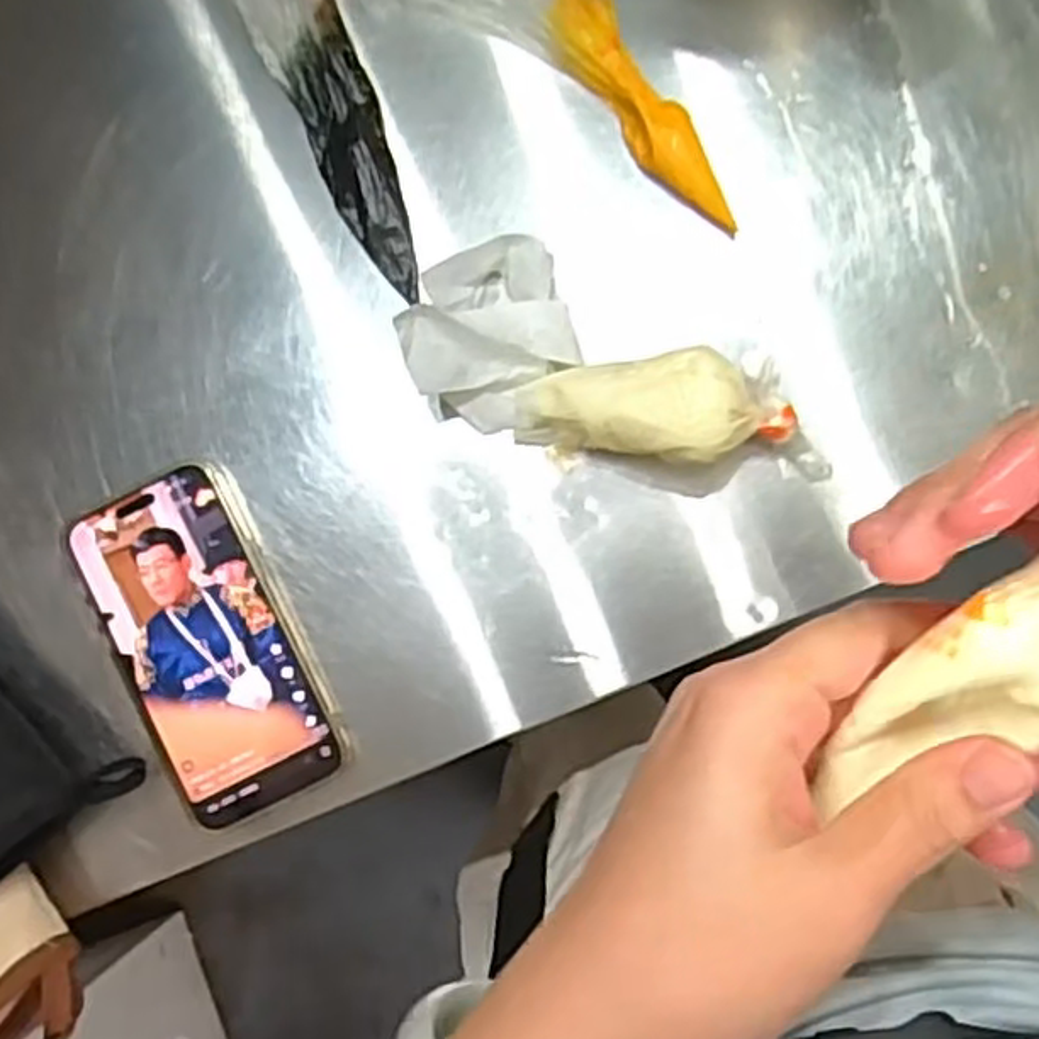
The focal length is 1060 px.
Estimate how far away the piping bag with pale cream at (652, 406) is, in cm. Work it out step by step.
Edges: (427, 270), (729, 455)
True size parallel to the image plane: about 15.8 cm
Size in the image = sqrt((729 - 427)^2 + (455 - 270)^2) = 354 px
Distance from the camera = focal length * true size / size in the image = 1060 * 15.8 / 354 = 47.3 cm
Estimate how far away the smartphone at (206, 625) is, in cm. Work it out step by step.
Edges: (142, 484), (280, 800)
True size parallel to the image plane: about 15.9 cm
Size in the image = sqrt((280 - 142)^2 + (800 - 484)^2) = 345 px
Distance from the camera = focal length * true size / size in the image = 1060 * 15.9 / 345 = 48.9 cm
